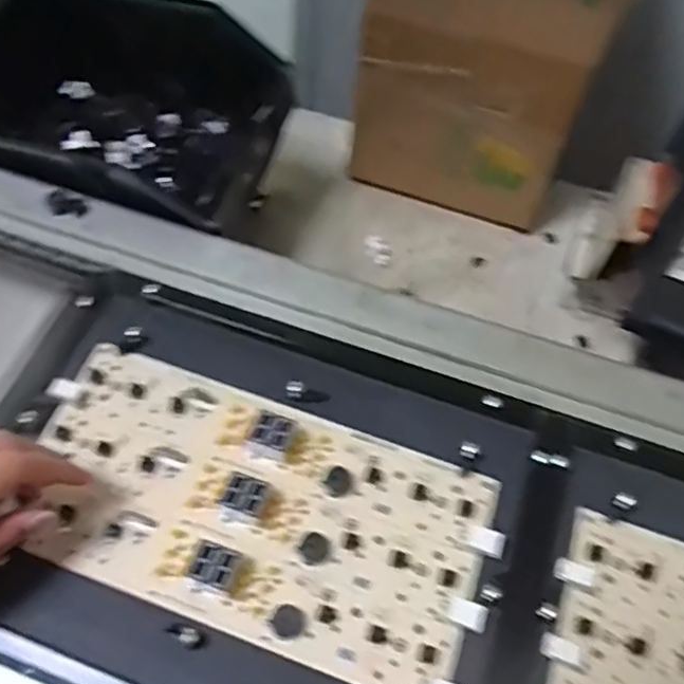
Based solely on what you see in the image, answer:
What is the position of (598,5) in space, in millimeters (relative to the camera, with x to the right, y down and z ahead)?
(166, -218, 466)

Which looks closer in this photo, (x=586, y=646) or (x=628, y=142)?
(x=586, y=646)

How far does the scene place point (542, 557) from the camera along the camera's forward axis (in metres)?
0.389

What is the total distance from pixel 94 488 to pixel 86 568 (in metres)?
0.044

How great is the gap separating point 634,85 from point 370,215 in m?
0.309

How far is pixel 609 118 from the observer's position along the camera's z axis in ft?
2.397

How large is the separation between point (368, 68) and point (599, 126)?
297mm

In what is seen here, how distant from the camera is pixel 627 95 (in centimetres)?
71.8

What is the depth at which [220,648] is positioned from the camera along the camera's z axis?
1.149 feet

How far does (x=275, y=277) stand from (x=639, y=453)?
0.804ft

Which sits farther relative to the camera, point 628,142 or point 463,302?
point 628,142

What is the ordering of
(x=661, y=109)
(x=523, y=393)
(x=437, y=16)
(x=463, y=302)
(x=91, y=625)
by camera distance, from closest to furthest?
(x=91, y=625) < (x=523, y=393) < (x=437, y=16) < (x=463, y=302) < (x=661, y=109)

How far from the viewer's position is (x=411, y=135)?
1.991ft

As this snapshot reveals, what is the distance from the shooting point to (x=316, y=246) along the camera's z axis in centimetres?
61.1

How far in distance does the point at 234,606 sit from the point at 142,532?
0.066 m

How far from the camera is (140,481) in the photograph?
395mm

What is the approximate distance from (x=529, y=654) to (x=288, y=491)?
0.503 feet

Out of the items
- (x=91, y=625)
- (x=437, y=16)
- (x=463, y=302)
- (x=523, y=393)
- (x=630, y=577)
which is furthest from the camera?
(x=463, y=302)

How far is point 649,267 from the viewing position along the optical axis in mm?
492

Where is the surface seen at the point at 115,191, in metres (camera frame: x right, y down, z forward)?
(-0.156, -0.103, 0.476)

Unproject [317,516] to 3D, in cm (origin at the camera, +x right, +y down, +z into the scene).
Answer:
(-1.4, 9.9, 39.2)

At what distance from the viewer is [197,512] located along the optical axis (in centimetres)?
38.7

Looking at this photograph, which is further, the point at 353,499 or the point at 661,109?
the point at 661,109
